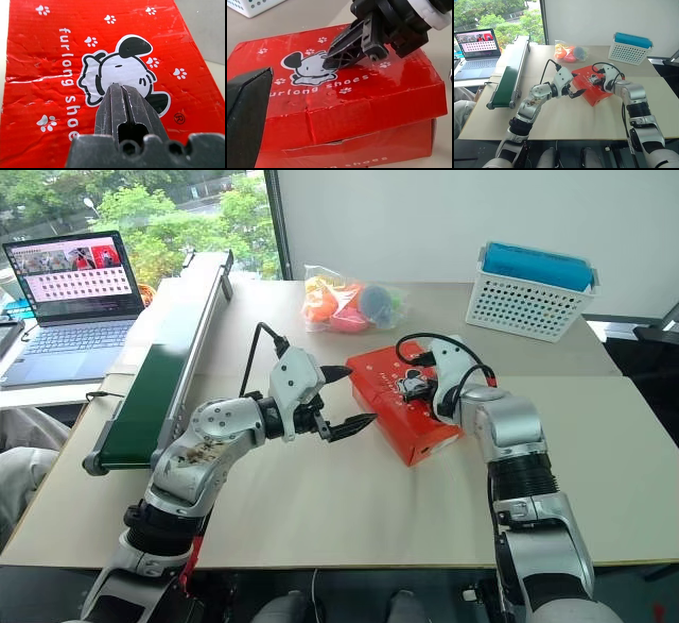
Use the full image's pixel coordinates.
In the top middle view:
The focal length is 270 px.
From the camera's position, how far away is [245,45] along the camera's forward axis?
0.291m

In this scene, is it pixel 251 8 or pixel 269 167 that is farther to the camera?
pixel 251 8

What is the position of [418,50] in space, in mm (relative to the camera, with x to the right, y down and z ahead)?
(71, -30, 237)

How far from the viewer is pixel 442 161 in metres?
0.237

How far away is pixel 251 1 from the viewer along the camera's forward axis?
20.52 inches

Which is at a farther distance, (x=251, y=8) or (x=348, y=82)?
(x=251, y=8)

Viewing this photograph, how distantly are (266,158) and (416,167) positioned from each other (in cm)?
13.0

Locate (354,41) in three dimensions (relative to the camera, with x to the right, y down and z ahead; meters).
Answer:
(0.012, -0.035, 0.218)

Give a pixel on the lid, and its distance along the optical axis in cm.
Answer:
[362,92], 20.3 cm

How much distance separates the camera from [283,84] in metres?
0.231

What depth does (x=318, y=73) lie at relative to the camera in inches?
9.28

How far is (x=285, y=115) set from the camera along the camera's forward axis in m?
0.197

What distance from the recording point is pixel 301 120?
19.8 centimetres

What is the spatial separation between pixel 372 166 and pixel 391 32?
4.85 inches

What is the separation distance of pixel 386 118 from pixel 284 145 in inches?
3.14

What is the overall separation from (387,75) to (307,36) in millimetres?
121

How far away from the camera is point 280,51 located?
275 millimetres

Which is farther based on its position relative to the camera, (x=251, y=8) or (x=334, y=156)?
(x=251, y=8)
